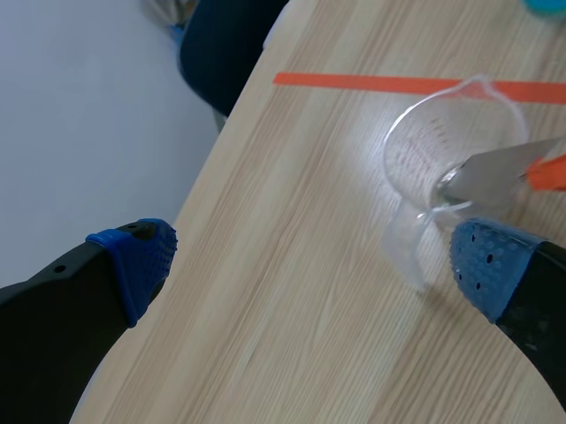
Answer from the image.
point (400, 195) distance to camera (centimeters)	24.9
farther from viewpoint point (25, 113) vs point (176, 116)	point (176, 116)
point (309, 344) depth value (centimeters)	34.9
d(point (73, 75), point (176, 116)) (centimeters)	42.4
